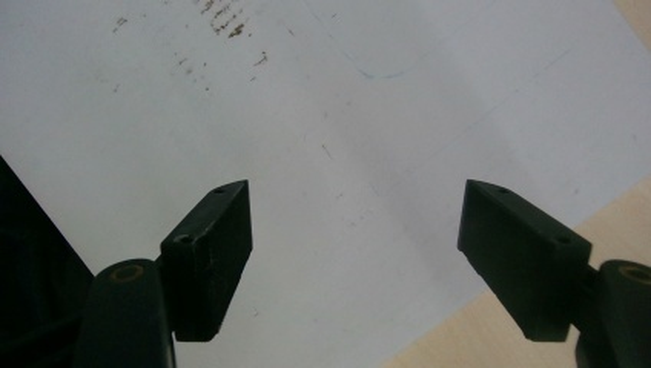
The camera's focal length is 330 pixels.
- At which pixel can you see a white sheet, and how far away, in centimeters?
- (323,115), 28.6 centimetres
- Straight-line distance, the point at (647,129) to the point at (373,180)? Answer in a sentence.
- The actual distance between the point at (647,129) and the point at (373,180) is close to 23.0 centimetres.
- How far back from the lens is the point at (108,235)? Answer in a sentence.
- The estimated depth of the point at (108,235) from the camera is 29.8 centimetres.
